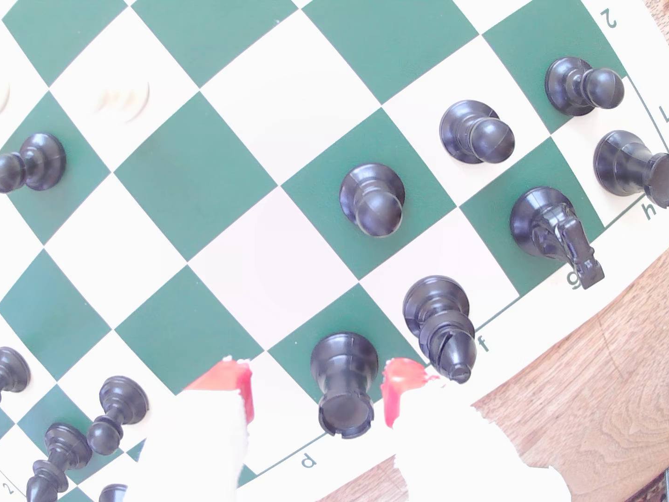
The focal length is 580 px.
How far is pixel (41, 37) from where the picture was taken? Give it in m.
0.147
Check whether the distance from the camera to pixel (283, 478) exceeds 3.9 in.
yes
